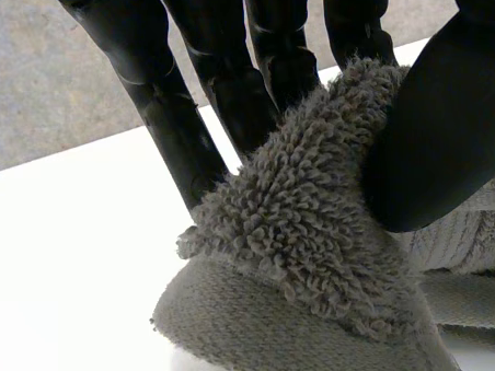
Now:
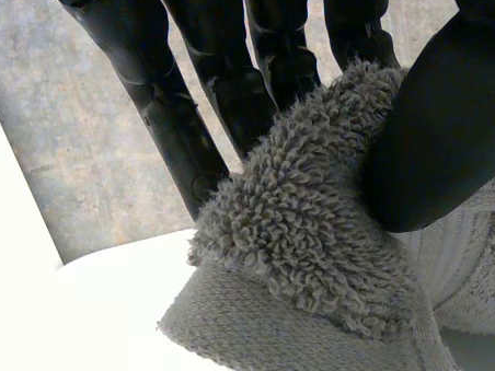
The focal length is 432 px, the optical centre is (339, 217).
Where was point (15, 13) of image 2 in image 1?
out of view
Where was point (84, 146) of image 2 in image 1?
out of view
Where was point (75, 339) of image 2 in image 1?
out of view
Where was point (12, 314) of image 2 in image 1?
out of view
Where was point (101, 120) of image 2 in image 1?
out of view
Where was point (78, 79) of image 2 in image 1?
out of view
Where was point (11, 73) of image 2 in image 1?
out of view
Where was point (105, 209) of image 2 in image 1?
out of view
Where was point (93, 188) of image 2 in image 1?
out of view
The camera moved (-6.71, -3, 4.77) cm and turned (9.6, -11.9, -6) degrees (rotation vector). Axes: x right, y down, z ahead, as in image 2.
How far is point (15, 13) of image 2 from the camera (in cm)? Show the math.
In image 1: out of view, so can't triangulate
Depth ≈ 54.5 cm
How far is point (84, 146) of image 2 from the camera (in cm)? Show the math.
In image 1: out of view, so can't triangulate
Depth ≈ 60.4 cm
